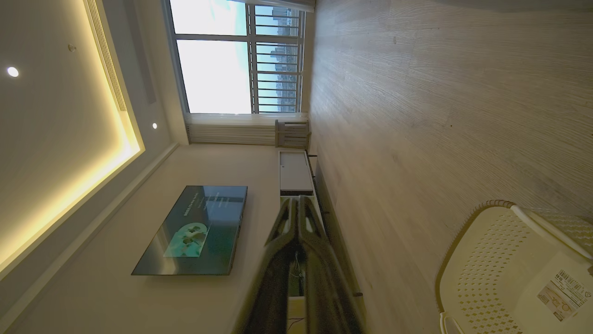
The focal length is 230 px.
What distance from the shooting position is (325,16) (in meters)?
2.448

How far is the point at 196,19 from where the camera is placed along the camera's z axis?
12.181 feet

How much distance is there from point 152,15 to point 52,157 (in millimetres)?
2518

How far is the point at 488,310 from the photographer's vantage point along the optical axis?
0.458m

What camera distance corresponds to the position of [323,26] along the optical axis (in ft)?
8.416

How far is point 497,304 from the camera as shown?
18.00 inches

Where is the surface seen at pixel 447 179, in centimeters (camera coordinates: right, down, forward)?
(45.5, 4.0, 68.0)

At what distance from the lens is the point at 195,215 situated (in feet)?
7.925

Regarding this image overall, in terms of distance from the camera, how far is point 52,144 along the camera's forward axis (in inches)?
88.18

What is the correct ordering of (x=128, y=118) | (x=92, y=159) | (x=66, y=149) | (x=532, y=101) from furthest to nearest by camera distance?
(x=128, y=118)
(x=92, y=159)
(x=66, y=149)
(x=532, y=101)

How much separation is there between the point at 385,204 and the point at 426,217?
309 millimetres

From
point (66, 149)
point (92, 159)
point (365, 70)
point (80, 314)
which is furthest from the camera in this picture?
point (92, 159)

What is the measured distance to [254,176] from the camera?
322.5 centimetres

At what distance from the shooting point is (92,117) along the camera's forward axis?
2750mm

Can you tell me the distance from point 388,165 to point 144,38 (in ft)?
14.031

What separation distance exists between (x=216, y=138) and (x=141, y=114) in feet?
3.891

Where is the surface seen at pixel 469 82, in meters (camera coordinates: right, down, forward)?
(0.458, -0.219, 0.591)

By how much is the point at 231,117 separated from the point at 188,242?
2613 millimetres

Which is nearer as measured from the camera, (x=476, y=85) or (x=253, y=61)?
(x=476, y=85)

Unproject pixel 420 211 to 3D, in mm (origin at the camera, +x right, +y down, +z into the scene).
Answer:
(450, 165, 822)

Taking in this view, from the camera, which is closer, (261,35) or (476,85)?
(476,85)

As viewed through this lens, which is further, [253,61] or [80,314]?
[253,61]

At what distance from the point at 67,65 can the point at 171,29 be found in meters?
1.748
